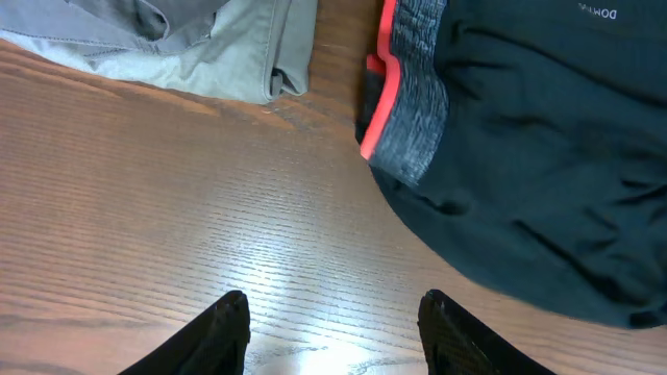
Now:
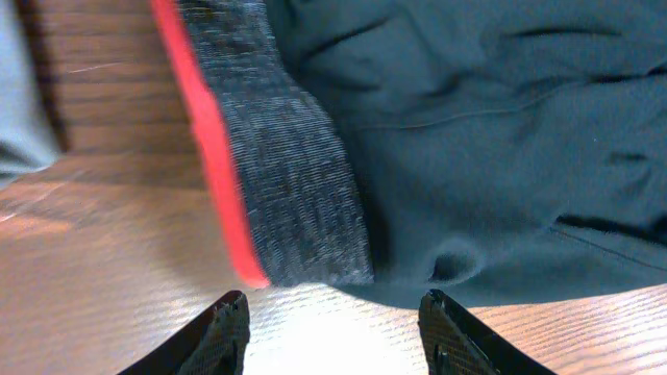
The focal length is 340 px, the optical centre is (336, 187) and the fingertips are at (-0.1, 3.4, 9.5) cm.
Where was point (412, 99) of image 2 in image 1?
[496, 115]
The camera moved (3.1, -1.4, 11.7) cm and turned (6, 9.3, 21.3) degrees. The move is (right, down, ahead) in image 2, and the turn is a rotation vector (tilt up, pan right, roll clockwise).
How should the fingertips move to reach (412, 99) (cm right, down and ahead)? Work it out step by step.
Same point in image 1: (496, 115)
Lens distortion: too large to triangulate
Estimated depth ≈ 19.0 cm
Right of the camera = (x - centre x) × depth / focal length = (412 - 336) × 19.0 / 340 = 4.2 cm
Down from the camera = (y - centre y) × depth / focal length = (99 - 187) × 19.0 / 340 = -4.9 cm
Offset = (right, down, depth) - fingertips = (4.2, -4.9, 19.0) - (-0.1, 3.4, 9.5) = (4.3, -8.3, 9.5) cm
If I closed now, would that point be between the fingertips? no
